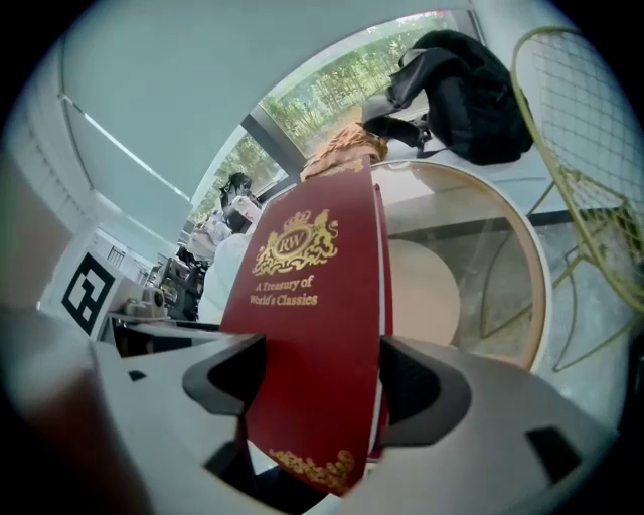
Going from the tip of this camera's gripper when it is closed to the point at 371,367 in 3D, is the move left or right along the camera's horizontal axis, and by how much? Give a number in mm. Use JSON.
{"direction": "right", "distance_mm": 36}

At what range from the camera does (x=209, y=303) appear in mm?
909

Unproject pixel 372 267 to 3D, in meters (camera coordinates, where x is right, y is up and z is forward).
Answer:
(0.036, -0.004, 0.101)

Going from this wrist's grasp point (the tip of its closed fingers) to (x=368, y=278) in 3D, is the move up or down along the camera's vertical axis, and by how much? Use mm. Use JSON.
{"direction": "up", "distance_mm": 42}

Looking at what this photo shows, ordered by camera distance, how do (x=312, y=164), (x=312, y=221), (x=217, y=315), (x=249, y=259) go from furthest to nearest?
(x=217, y=315), (x=312, y=164), (x=249, y=259), (x=312, y=221)

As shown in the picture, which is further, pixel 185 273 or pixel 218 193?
pixel 185 273

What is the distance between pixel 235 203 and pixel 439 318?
3.051ft

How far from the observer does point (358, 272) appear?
103 mm

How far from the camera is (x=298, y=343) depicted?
0.099 meters

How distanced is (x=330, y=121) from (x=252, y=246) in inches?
29.93

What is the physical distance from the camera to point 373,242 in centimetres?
10.7

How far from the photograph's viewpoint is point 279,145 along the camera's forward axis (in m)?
0.568

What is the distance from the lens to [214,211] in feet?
3.111

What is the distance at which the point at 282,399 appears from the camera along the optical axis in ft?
0.283

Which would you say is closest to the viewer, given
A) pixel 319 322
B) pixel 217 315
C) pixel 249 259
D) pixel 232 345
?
pixel 232 345

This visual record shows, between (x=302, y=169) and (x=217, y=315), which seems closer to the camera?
(x=302, y=169)

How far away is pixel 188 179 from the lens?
27.99 inches

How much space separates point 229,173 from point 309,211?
1084 millimetres

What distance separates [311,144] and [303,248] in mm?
811

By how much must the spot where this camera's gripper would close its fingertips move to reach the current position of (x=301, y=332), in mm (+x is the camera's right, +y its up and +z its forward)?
(-7, 2, -5)

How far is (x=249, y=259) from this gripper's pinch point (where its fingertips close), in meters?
0.107

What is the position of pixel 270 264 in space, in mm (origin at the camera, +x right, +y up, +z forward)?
(-49, -3, 141)

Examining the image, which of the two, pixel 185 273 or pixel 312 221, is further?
pixel 185 273

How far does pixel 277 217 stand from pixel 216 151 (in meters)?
0.754

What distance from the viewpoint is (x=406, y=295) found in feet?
1.302

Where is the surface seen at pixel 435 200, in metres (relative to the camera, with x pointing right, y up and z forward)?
(0.274, 0.145, 0.296)

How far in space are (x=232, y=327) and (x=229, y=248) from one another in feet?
2.402
